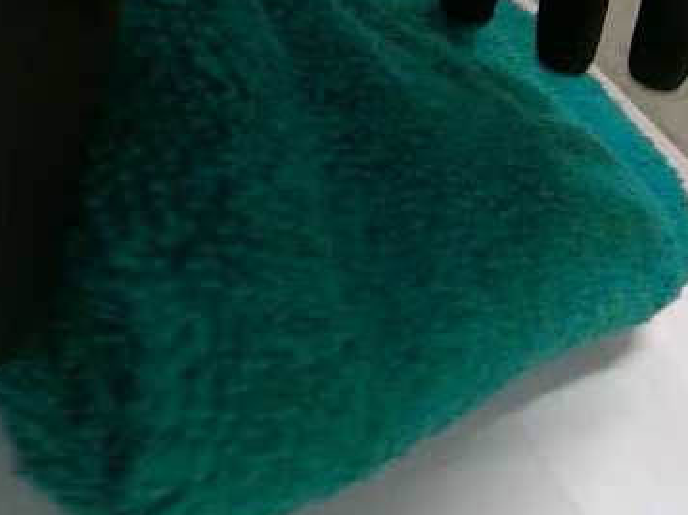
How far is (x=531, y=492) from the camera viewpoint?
15.2cm

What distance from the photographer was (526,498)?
0.150 metres

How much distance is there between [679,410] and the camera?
0.223m

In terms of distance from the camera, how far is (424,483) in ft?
0.458

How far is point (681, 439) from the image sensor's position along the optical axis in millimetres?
209

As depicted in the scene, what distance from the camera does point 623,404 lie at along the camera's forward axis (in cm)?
20.5

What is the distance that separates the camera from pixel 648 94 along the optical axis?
0.716m

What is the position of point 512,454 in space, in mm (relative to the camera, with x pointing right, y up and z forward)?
(37, -43, 159)

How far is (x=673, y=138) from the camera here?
692 mm

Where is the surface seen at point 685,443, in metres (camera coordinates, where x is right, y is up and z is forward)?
(0.100, -0.054, 0.207)

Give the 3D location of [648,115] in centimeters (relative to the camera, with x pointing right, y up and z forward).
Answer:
(29.5, 13.8, 71.3)

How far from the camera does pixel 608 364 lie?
0.219 m
